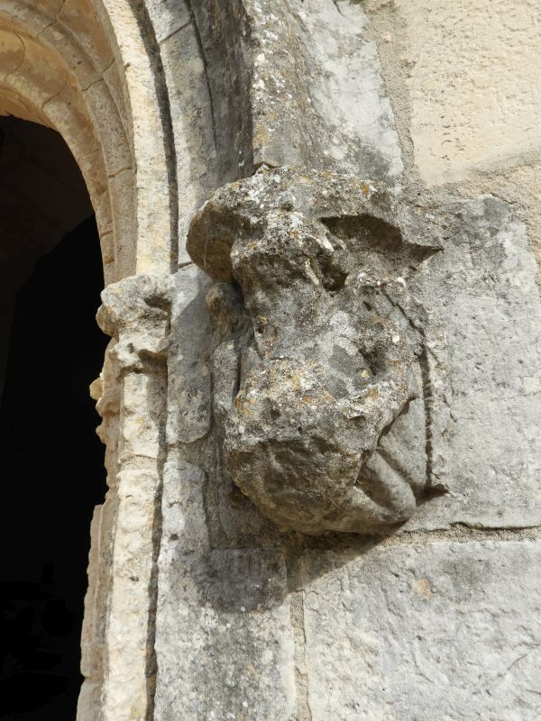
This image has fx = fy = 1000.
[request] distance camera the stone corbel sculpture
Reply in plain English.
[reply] The distance between the camera and the stone corbel sculpture comes out to 0.958 metres.
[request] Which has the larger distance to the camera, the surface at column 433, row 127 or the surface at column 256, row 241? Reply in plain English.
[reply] Of the surface at column 433, row 127 and the surface at column 256, row 241, the more distant from the viewpoint is the surface at column 433, row 127.
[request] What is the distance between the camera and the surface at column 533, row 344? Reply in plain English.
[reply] The surface at column 533, row 344 appears at a camera distance of 1.019 metres.
